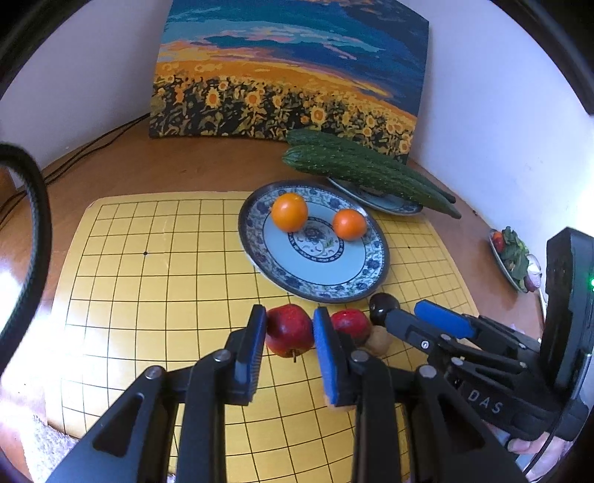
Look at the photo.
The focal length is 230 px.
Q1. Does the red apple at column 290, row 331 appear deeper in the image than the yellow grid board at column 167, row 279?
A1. no

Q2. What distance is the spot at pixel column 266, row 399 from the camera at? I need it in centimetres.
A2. 13

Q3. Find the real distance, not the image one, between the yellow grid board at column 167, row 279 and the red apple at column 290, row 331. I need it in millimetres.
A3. 107

